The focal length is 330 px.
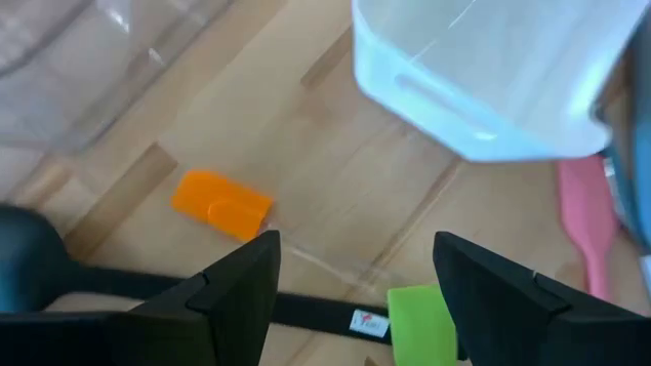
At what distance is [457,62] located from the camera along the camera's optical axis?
23.0 centimetres

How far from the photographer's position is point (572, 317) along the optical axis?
0.056m

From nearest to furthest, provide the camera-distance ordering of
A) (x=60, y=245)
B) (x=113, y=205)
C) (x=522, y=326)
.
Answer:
(x=522, y=326), (x=60, y=245), (x=113, y=205)

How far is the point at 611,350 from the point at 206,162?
217 mm

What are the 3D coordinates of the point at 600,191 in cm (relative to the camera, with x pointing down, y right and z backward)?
(0.6, 19.0, -22.5)

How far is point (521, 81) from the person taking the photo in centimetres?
22.5

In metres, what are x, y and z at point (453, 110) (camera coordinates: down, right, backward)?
(-0.037, 0.065, -0.169)

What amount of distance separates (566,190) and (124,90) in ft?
1.012

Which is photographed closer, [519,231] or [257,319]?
[257,319]

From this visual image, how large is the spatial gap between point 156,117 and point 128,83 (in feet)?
0.101

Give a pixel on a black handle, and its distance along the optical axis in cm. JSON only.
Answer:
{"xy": [306, 309], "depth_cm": 21.1}

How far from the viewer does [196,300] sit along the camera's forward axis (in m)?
0.062

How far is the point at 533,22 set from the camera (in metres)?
0.229

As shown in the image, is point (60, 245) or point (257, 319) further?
point (60, 245)

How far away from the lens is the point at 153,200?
22.0cm

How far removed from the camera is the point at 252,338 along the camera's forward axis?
3.17 inches

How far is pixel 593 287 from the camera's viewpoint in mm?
218

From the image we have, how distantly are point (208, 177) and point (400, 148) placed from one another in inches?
5.09
